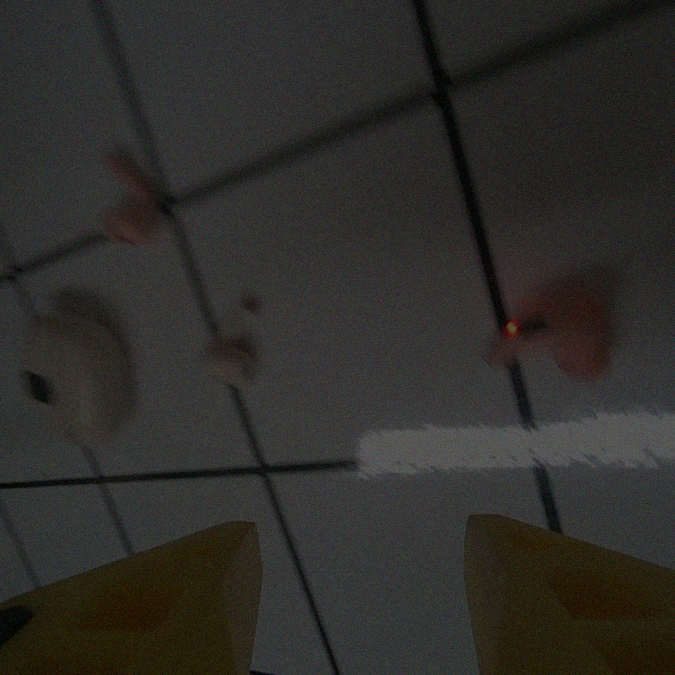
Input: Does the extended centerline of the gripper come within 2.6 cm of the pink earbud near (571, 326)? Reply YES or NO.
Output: NO
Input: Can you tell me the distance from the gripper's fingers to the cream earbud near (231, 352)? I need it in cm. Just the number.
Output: 10.9
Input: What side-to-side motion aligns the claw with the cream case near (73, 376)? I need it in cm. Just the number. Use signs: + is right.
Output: -10.5
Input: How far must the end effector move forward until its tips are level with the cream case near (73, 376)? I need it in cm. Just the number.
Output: 11.2
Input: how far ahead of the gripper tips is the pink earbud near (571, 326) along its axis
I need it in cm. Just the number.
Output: 5.2
